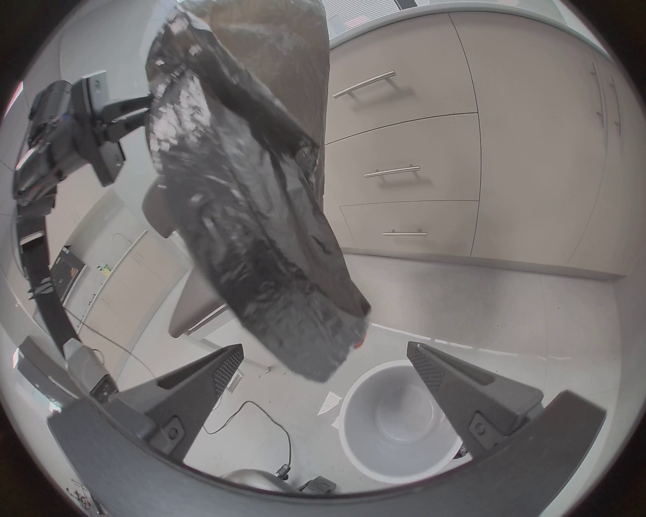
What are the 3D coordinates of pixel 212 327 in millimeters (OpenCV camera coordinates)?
(-304, 189, 410)

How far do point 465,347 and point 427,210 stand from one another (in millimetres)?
442

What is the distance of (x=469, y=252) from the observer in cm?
48.0

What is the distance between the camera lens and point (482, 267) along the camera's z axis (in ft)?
1.775

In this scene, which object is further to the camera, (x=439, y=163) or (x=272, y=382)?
(x=272, y=382)

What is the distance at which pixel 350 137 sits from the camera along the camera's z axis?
40.2cm

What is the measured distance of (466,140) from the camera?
266 millimetres

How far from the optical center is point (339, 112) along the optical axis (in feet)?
1.187

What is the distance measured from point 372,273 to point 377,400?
1.668 ft

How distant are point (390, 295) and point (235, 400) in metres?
0.818

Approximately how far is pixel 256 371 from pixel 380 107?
3.321 feet

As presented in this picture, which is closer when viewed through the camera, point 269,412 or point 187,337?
point 187,337

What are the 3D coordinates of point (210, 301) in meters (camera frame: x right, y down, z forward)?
(-0.267, 0.101, 0.365)

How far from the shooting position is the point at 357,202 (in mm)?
570

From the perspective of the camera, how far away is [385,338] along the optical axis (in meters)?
0.559

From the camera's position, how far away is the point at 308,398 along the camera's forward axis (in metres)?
0.511

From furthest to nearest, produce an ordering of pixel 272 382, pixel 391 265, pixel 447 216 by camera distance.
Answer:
pixel 391 265, pixel 272 382, pixel 447 216

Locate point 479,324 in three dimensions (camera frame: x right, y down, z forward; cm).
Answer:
(51.3, 21.7, 43.0)

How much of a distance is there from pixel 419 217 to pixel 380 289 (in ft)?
1.105

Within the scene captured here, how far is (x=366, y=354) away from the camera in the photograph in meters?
0.549

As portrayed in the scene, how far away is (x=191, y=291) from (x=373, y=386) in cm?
56.4

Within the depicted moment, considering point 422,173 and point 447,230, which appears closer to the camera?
point 422,173

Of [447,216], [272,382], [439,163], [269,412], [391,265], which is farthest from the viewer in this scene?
[391,265]
